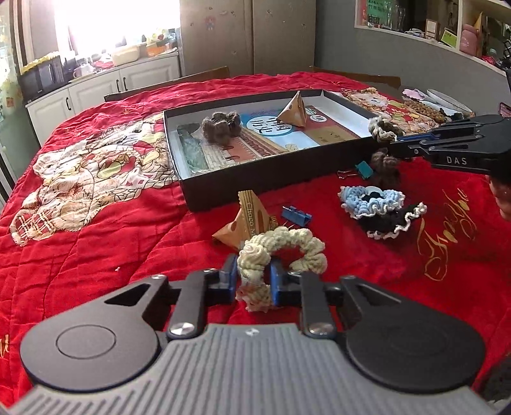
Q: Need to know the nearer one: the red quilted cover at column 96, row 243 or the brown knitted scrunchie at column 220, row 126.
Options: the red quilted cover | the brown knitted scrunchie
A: the red quilted cover
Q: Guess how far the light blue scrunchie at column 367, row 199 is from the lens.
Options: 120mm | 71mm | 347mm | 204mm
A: 204mm
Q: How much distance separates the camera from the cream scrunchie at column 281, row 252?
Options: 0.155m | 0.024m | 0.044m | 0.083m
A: 0.155m
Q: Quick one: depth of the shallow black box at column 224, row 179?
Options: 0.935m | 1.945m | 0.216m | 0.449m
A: 0.216m
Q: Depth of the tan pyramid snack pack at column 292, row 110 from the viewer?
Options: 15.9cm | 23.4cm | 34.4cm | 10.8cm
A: 34.4cm
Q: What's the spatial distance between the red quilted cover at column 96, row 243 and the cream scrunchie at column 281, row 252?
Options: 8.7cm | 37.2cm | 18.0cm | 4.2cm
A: 18.0cm
